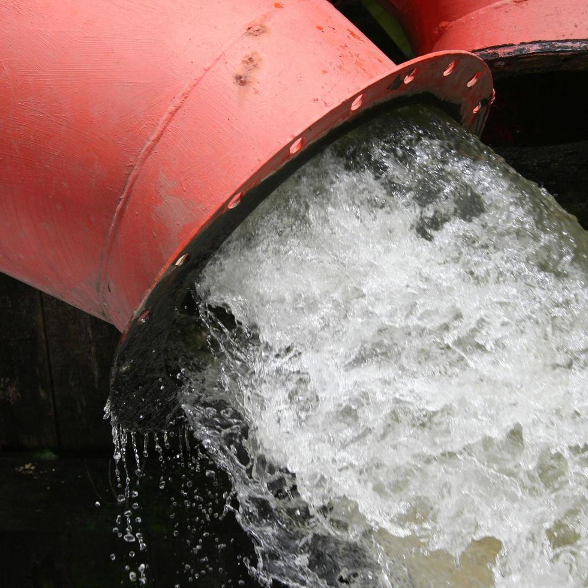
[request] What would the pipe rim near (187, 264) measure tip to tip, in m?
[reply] Somewhere around 0.5 meters.
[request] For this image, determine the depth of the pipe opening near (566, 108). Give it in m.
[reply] The depth is 1.8 meters.
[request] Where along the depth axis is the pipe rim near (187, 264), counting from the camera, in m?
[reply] About 1.3 meters from the camera.
